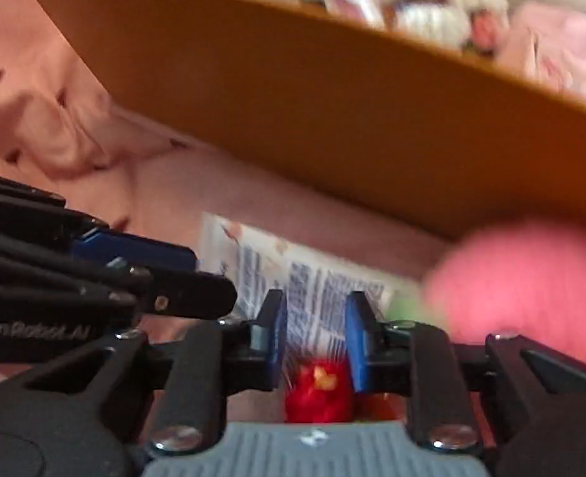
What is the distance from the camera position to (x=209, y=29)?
137 mm

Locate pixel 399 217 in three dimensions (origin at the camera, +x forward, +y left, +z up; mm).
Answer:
(196, -45, 9)

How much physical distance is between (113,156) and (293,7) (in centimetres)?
19.8

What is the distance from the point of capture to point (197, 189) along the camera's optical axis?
0.799 feet

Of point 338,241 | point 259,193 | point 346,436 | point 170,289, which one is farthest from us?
point 259,193

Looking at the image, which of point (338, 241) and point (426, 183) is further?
point (338, 241)

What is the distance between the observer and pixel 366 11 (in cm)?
15.7

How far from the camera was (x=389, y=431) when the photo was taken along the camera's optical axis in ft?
0.191

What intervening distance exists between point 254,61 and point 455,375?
11.1 centimetres

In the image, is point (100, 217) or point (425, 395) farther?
point (100, 217)

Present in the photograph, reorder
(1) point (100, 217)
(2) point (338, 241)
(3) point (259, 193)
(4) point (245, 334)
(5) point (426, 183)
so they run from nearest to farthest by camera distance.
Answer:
1. (4) point (245, 334)
2. (5) point (426, 183)
3. (2) point (338, 241)
4. (3) point (259, 193)
5. (1) point (100, 217)

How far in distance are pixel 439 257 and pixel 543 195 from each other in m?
0.071

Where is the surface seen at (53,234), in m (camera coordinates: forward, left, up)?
(0.181, 0.101, 0.000)

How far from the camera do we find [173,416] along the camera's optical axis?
64mm

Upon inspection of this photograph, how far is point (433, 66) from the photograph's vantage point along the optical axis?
101 mm

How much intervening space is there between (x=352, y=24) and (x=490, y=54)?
0.112 m

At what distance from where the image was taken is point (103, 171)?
277mm

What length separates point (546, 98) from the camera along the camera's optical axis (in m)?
0.089

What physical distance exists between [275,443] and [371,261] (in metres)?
0.147

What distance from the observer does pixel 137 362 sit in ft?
0.279

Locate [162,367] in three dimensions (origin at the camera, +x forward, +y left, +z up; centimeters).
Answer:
(8.9, 2.6, -2.6)
